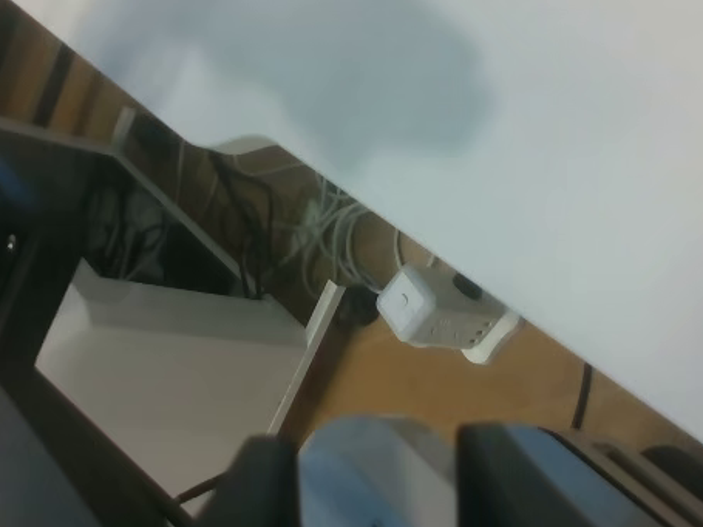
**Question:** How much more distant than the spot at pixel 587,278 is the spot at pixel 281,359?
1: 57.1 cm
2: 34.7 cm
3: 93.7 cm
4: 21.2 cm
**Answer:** 3: 93.7 cm

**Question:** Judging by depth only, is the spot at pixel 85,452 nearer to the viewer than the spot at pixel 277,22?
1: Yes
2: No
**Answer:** 1: Yes

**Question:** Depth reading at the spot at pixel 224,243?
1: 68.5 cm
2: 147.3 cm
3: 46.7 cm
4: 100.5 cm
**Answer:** 2: 147.3 cm

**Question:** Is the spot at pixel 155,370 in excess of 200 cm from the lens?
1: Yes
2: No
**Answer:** 2: No

